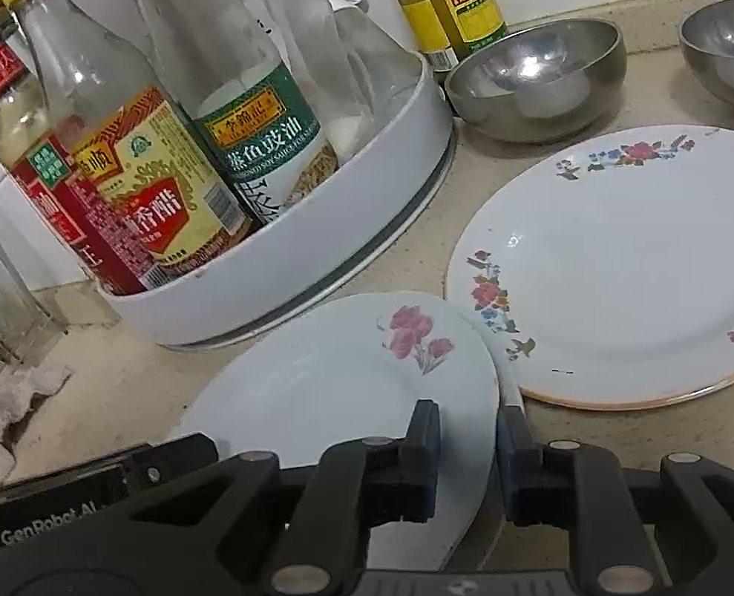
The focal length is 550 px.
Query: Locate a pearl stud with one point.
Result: There isn't a pearl stud in this view.
Query: In this picture, how far from the camera is the white floral plate seen at (643, 269)? (Unit: inches)
Result: ~8.7 in
